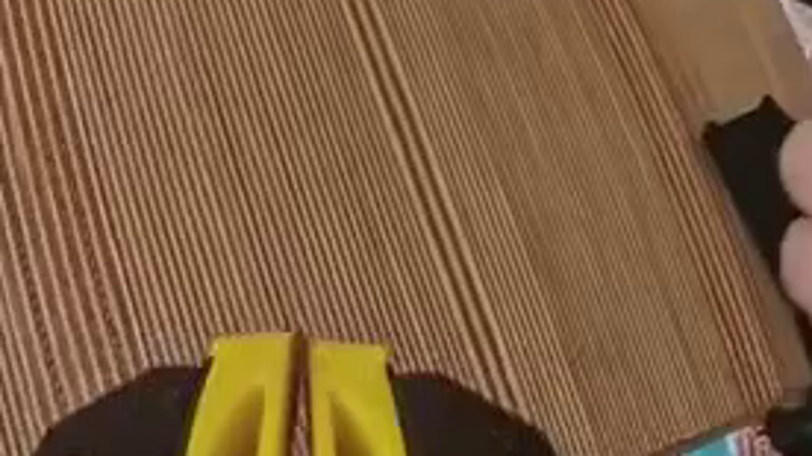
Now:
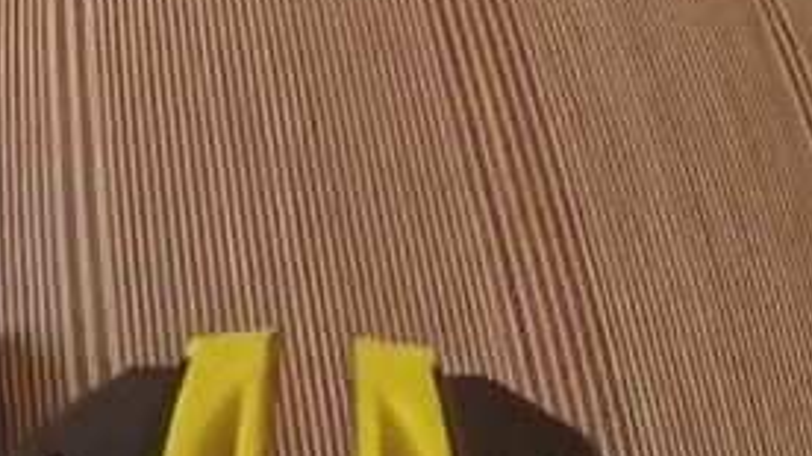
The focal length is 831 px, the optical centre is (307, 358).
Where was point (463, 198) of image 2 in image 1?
out of view
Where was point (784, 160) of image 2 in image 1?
[341, 100]
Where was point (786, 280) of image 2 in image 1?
[343, 224]
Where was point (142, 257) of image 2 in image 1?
out of view
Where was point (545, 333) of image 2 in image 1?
[66, 308]
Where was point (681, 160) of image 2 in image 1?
[219, 112]
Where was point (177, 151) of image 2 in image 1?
out of view
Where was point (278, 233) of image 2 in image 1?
out of view
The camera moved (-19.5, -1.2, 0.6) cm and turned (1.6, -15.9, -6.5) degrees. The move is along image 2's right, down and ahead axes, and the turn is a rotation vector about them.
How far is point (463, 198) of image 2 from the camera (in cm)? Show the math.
Same point in image 1: out of view, so can't triangulate
Depth by eye ≈ 67.4 cm
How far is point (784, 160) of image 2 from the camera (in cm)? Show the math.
Same point in image 1: (341, 100)
Lens distortion: too large to triangulate
Depth by eye ≈ 70.8 cm
